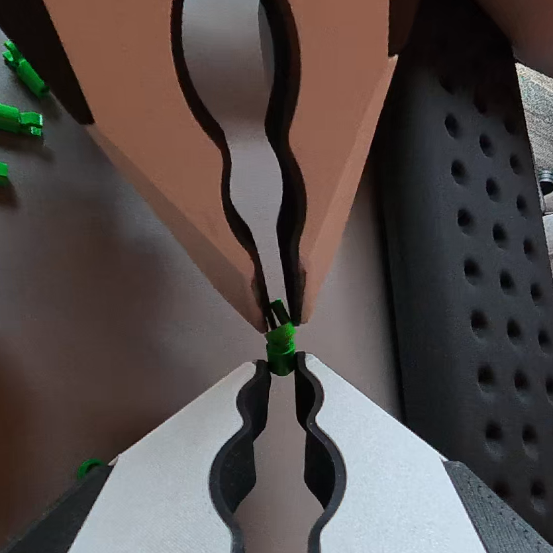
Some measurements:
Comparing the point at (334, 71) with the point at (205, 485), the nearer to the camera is the point at (205, 485).
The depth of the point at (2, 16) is 105mm.
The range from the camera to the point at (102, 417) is 140mm.
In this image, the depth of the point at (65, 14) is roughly 107mm.
